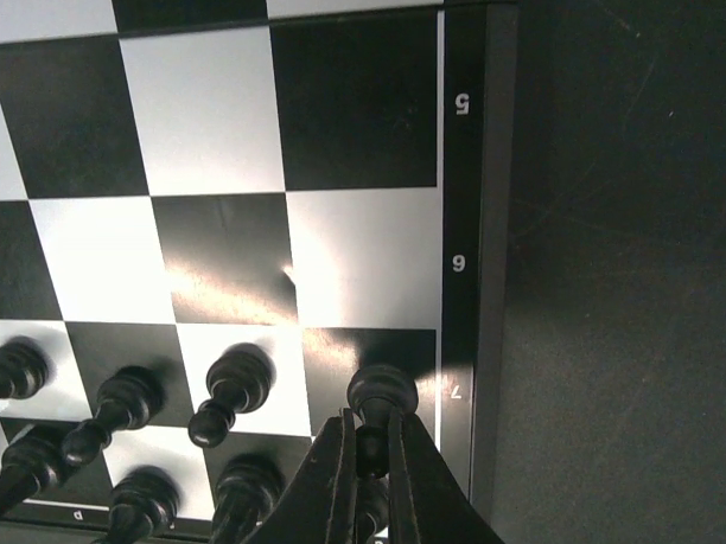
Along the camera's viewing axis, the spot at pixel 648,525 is 13.2 centimetres out.
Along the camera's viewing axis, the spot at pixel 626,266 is 10.9 centimetres out.
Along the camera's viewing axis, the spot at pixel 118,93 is 9.6 centimetres out.
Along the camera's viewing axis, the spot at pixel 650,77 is 9.5 centimetres out.
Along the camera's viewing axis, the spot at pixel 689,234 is 10.5 centimetres out.
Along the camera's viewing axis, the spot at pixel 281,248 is 10.2 centimetres out.
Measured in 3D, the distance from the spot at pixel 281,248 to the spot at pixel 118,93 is 4.7 centimetres.
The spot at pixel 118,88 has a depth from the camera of 9.5 centimetres.
